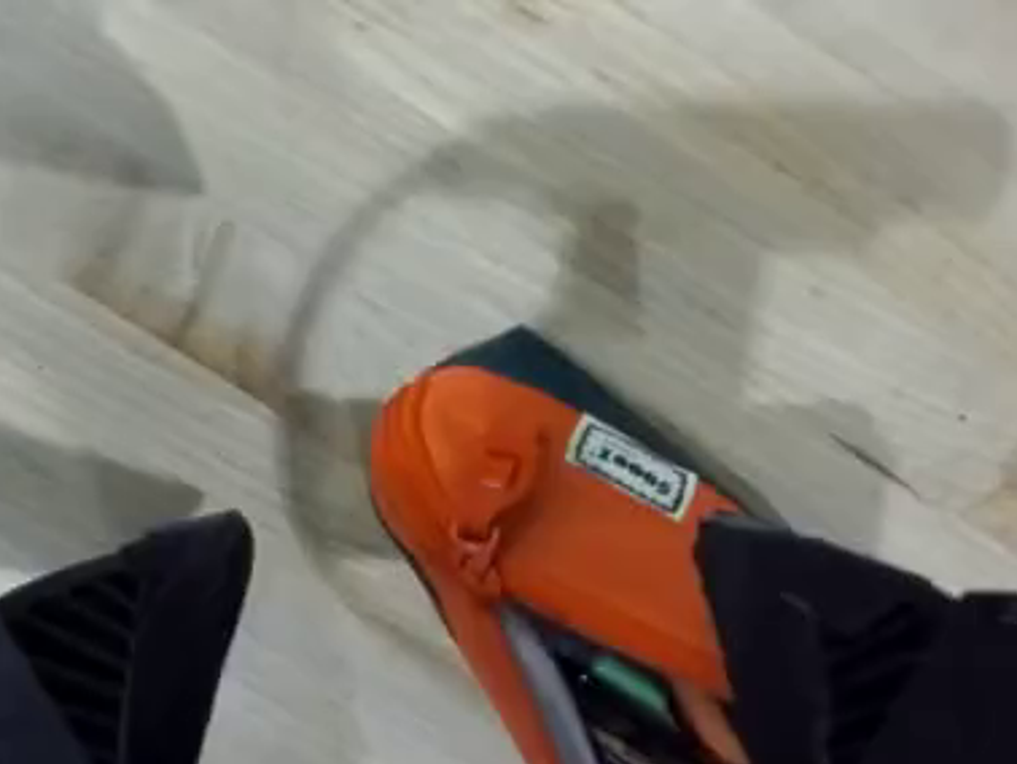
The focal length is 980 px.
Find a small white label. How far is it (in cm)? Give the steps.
Position in the image: (604, 453)
Edges: (574, 435), (690, 499)
Apparent size = √((690 - 574)² + (499 - 435)²) = 132 px
Actual size ≈ 3.7 cm
Distance = focal length · actual size / apparent size = 980 · 3.7 / 132 = 27.5 cm
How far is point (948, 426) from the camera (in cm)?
30.7
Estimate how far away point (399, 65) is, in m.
0.297
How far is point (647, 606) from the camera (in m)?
0.232
